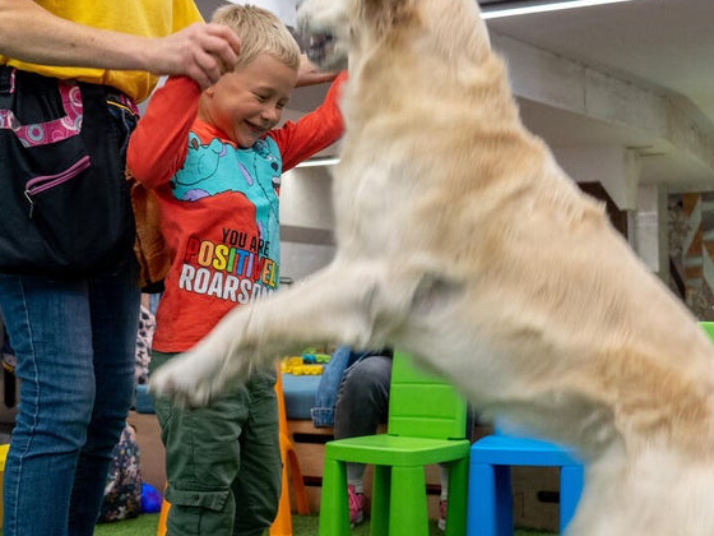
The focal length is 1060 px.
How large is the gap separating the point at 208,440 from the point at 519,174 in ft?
2.99

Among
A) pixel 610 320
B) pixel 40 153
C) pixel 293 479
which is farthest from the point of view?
pixel 293 479

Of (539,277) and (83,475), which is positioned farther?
(83,475)

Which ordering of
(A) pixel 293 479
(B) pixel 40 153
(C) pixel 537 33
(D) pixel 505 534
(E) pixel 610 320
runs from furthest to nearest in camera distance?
(C) pixel 537 33 → (A) pixel 293 479 → (D) pixel 505 534 → (B) pixel 40 153 → (E) pixel 610 320

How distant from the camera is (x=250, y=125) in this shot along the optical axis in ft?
7.54

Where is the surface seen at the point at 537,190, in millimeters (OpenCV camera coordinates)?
(276, -118, 1648)

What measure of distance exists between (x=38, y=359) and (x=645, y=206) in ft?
51.1

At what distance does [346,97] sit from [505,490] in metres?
2.60

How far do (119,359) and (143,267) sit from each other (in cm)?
21

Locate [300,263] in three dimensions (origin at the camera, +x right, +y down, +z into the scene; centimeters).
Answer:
(-78, -6, 1453)

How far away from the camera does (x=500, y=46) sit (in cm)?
973

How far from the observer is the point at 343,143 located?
1787 millimetres

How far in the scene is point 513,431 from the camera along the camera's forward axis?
64.8 inches

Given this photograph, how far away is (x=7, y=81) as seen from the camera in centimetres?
206

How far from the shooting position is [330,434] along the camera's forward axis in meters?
4.97

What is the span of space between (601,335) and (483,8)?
25.5 feet

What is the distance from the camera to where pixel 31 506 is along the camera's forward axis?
2.07 meters

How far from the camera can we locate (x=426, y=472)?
4447 millimetres

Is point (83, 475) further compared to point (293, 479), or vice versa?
point (293, 479)

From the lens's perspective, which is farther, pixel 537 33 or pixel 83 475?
pixel 537 33

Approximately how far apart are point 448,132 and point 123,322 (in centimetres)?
96

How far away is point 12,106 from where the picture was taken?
6.71ft

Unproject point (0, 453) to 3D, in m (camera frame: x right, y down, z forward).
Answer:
(-1.39, 0.72, 4.06)
